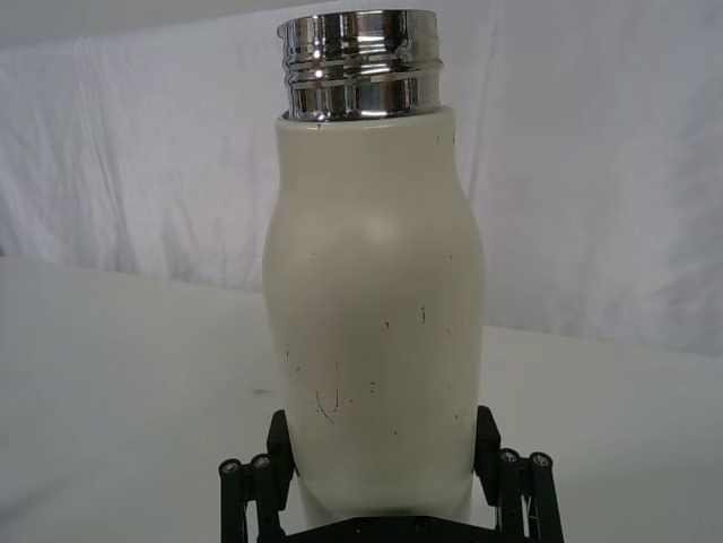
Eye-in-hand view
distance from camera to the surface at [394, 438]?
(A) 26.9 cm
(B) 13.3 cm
B

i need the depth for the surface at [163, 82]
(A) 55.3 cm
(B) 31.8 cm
A

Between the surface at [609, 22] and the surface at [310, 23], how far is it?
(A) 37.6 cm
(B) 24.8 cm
A

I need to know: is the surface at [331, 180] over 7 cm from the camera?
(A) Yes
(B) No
A

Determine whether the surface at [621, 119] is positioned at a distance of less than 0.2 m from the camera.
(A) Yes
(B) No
B

